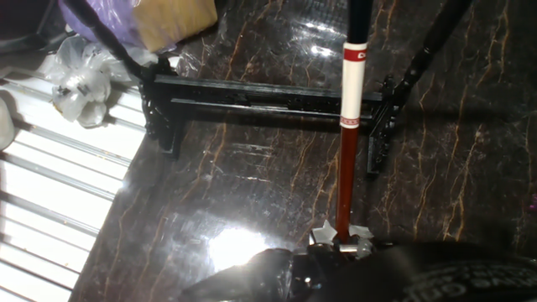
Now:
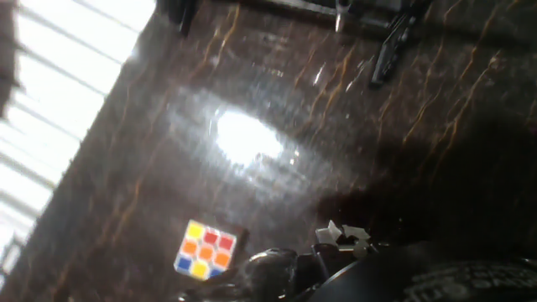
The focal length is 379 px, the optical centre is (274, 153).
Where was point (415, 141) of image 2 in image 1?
[426, 226]
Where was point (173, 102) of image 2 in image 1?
[168, 229]
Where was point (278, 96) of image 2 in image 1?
[277, 203]
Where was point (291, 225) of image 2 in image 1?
out of view
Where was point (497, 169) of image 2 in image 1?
[518, 241]
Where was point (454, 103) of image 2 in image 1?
[453, 181]
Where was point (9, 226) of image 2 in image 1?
out of view
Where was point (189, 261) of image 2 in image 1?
out of view
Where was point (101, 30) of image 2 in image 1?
[90, 167]
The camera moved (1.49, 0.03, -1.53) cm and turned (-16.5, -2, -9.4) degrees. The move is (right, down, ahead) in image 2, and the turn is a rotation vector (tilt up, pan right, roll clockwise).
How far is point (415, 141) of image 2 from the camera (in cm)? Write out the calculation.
In image 1: (426, 226)
Lens distortion: small
With the camera's turn undone = (426, 226) rotated by (16.5, 2, 9.4) degrees = (433, 141)
Parallax in x = 433 − 415 = 18 px
Pixels from centre = 433 − 274 = 159 px
Depth = (focal length × move right − pixels from centre × move ahead) / parallax = (379 × 1.49 − 159 × (-1.53)) / 18 = (564.71 − (-243.27)) / 18 = 807.98 / 18 = 44.9 cm
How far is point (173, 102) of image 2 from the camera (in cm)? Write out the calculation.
In image 1: (168, 229)
Lens distortion: small
With the camera's turn undone = (168, 229) rotated by (16.5, 2, 9.4) degrees = (181, 102)
Parallax in x = 181 − 173 = 8 px, too small to triangulate
Depth ≈ 47.0 cm
